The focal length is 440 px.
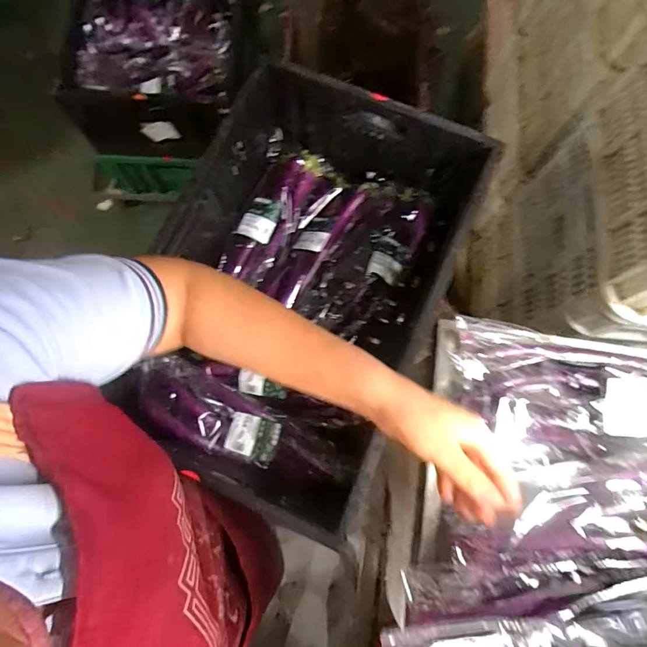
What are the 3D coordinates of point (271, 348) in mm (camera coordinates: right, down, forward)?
(-43, 21, 365)

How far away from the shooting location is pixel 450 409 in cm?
34.5

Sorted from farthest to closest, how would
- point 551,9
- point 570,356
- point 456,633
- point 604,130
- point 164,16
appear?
point 164,16 → point 551,9 → point 604,130 → point 570,356 → point 456,633

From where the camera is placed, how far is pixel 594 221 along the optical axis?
2.374 ft

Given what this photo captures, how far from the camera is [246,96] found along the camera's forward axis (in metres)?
0.741

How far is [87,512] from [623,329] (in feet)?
2.656

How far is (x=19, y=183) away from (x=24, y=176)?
0.103 feet

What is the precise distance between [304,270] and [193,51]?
739 millimetres

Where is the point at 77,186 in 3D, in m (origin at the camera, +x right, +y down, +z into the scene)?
(-0.818, -0.456, 1.456)

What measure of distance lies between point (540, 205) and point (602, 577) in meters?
0.773

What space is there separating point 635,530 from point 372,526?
2.415 ft

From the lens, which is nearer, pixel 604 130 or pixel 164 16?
pixel 604 130

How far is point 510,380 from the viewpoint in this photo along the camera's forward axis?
508mm

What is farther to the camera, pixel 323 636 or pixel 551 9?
pixel 323 636

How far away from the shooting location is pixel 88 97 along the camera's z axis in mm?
1087

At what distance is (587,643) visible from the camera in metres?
0.330

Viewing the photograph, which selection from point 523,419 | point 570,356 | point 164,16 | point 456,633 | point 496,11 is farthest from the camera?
point 496,11

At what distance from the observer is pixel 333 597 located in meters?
1.170

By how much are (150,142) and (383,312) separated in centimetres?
83.8

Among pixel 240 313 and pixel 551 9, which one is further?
pixel 551 9

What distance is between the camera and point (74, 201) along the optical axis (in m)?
1.487

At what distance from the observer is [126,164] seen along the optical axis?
131.7 cm

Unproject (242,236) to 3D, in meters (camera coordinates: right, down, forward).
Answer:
(-0.146, -0.156, 0.790)
